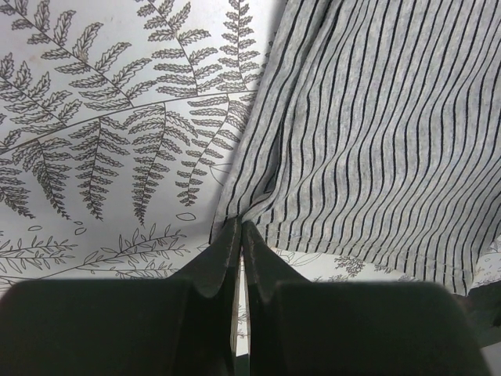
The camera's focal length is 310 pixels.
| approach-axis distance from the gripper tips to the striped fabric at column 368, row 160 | 1.2 inches |
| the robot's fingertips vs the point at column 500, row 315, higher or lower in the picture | Higher |
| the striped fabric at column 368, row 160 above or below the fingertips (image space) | Above |
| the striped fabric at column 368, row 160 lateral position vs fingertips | Right by 2.6 inches |
